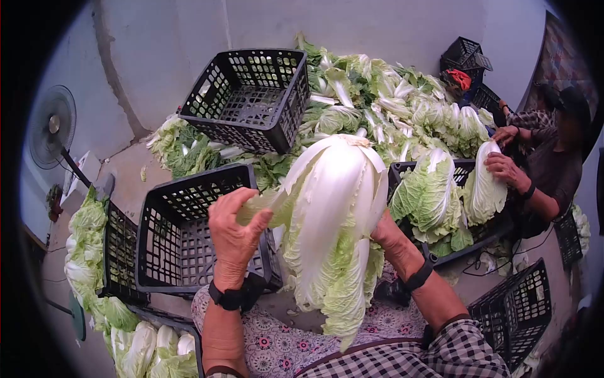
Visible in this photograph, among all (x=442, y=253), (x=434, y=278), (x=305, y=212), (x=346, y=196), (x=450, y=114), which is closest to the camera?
(x=346, y=196)

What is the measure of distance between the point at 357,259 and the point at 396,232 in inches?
3.39

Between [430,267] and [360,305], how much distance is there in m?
0.137

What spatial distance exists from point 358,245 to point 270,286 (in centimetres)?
49.9

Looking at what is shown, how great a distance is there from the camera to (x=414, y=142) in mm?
944

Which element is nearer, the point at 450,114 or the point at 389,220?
the point at 389,220

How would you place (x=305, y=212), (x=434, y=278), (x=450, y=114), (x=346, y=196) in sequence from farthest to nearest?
(x=450, y=114) → (x=434, y=278) → (x=305, y=212) → (x=346, y=196)

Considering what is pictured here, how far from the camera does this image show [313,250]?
0.708 ft

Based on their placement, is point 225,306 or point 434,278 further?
point 434,278

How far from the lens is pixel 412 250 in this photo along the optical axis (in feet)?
0.872

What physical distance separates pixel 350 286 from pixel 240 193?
0.610 ft

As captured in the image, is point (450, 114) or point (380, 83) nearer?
point (450, 114)

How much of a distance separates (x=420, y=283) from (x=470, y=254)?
672 mm

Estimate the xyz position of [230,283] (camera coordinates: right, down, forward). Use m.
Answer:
(-0.121, 0.125, 0.227)

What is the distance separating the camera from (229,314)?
0.225 metres

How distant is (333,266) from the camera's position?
0.741 feet

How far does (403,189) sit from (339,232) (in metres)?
0.304

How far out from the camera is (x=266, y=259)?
1.365 feet

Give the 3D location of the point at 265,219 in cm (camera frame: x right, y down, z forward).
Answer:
(-6.6, 3.4, 23.6)

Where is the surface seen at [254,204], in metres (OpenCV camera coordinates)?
(-0.087, 0.015, 0.252)

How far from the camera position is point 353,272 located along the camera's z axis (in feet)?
0.673

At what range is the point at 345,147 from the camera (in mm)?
192

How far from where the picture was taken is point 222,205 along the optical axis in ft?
0.777
